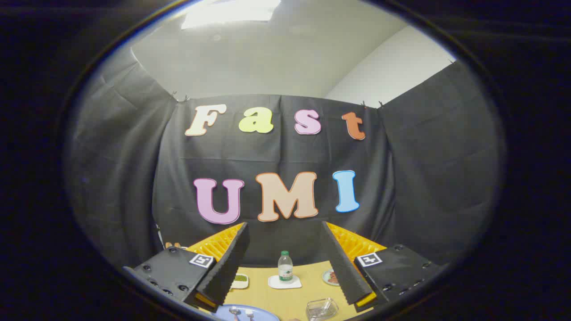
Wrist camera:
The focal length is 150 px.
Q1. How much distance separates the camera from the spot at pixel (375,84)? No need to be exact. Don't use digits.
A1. Forty-eight inches

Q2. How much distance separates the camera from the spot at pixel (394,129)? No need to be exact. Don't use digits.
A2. Thirty-six inches

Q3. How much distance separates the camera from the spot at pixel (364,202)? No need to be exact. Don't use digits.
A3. Thirty-three inches

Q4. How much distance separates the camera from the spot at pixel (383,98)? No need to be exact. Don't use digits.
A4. Forty-five inches

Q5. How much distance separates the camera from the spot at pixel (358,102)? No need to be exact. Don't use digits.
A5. Sixty-two inches

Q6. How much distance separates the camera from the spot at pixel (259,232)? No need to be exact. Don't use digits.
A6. Twenty-nine inches

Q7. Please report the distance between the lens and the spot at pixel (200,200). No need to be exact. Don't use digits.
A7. Twenty-nine inches

